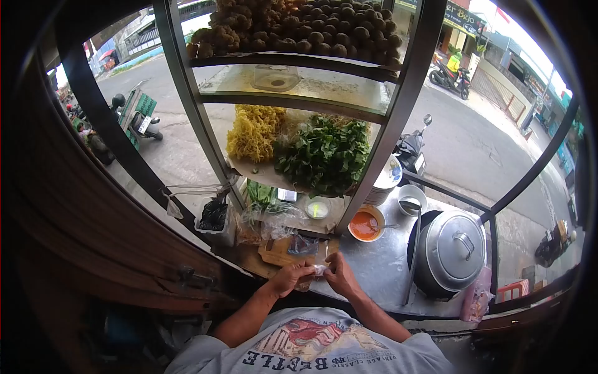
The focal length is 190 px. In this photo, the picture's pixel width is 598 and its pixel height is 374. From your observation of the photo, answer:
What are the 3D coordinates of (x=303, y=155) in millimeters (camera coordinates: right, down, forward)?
(14, -65, 461)

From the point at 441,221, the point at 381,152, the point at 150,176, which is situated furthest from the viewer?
the point at 441,221

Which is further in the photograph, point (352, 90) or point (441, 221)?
point (441, 221)

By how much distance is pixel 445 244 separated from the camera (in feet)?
1.76

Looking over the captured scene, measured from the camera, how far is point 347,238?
69.6 cm

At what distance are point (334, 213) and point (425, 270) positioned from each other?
0.43m

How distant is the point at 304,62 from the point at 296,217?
0.55m

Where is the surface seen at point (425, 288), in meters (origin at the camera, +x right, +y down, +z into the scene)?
(0.488, 0.403, 0.523)

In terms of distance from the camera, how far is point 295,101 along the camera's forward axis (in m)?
0.30

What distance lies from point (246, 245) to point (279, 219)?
16.2 cm

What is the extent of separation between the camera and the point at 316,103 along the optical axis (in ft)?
0.98

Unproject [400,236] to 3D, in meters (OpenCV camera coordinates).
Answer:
(0.429, 0.225, 0.690)

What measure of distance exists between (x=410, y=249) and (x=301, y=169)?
1.782 ft

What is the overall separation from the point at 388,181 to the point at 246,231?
551 millimetres

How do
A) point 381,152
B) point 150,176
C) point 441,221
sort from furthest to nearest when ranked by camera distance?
point 441,221
point 150,176
point 381,152

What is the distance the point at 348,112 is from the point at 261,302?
1.487 ft

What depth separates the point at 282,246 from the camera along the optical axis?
0.65 m

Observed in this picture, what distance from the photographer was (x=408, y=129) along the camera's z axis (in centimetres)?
359.9

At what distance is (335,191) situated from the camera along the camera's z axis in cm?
45.2

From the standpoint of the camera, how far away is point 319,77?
1.110ft

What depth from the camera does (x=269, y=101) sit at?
1.014 ft
